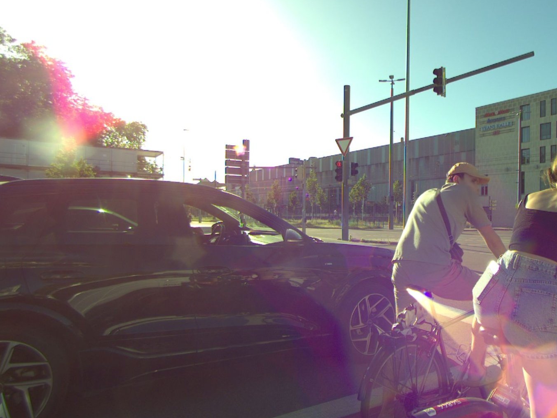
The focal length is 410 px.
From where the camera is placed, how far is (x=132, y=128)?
67347 mm

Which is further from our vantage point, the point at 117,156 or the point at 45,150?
the point at 117,156

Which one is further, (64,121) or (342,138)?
(64,121)

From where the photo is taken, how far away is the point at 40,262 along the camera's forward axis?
2.80 meters

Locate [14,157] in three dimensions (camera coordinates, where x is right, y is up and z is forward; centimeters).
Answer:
(-2578, 487, 4337)

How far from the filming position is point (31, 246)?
2798mm

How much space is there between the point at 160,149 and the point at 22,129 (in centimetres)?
1807

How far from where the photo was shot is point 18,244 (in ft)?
9.27

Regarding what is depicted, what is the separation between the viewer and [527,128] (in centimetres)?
6162

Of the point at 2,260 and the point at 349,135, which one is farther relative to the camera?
the point at 349,135

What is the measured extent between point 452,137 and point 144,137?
55.4 m

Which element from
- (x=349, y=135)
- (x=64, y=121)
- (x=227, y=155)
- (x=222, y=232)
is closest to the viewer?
(x=222, y=232)

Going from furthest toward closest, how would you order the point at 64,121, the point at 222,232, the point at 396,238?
the point at 64,121
the point at 222,232
the point at 396,238

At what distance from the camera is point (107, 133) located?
64034 millimetres

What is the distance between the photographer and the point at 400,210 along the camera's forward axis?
259cm

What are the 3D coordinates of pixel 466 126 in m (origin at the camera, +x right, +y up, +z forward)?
(35.12, 14.72, 72.00)

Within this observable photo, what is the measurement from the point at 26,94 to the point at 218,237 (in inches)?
2129

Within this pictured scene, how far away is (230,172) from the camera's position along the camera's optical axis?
110 ft

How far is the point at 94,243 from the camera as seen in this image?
298 centimetres

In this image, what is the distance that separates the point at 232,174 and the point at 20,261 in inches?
1222

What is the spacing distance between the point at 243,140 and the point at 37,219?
103 feet

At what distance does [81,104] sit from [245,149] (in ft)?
98.1

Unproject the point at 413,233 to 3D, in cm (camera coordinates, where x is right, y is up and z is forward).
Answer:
(84, -15, 243)
